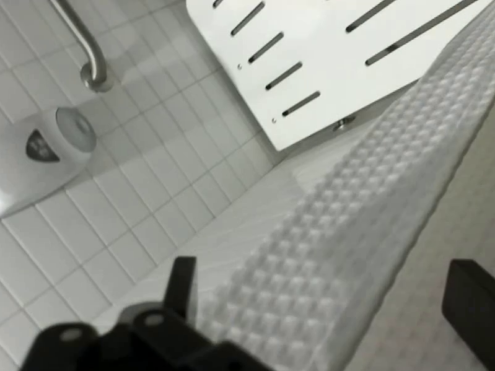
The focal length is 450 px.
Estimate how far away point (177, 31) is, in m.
1.321
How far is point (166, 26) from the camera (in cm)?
130.4
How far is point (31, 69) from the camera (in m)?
1.043
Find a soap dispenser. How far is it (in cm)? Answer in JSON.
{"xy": [21, 163], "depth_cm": 86.6}
